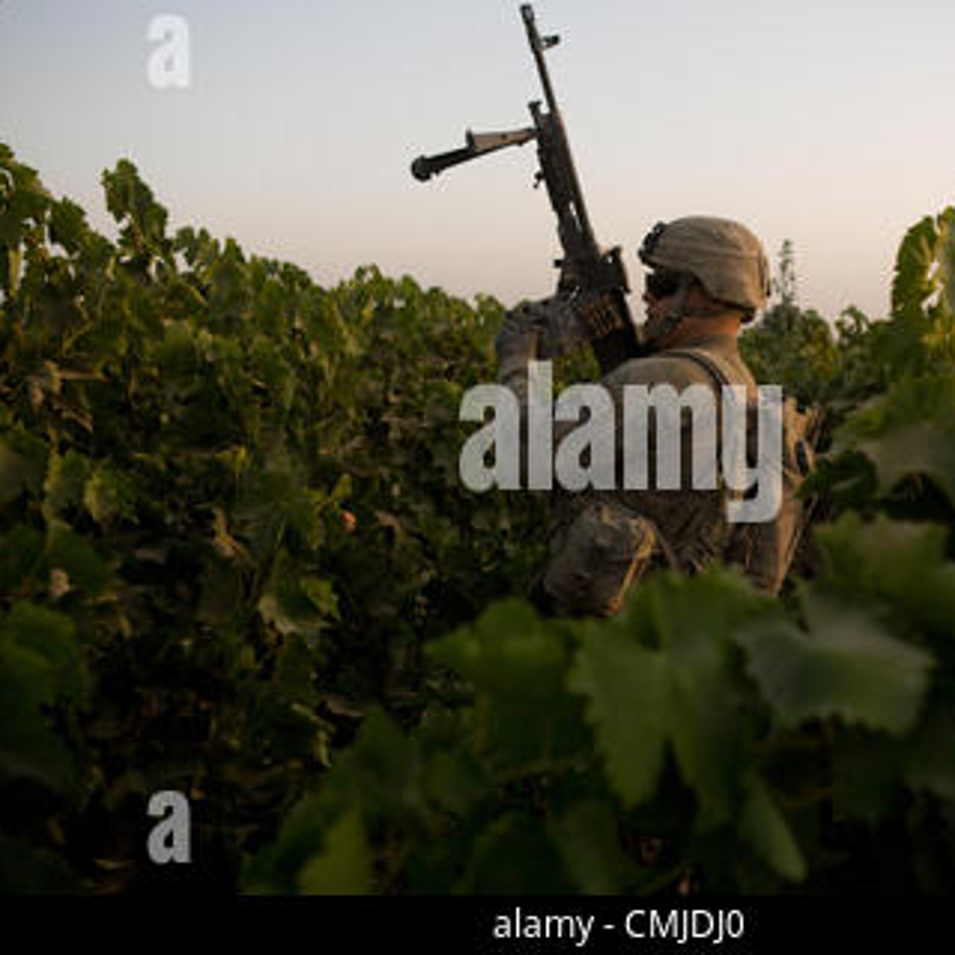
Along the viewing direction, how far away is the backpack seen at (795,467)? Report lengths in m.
It's 2.93 m away.

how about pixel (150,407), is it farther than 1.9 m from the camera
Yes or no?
Yes.

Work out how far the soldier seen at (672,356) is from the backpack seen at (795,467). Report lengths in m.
Close to 0.35 m.

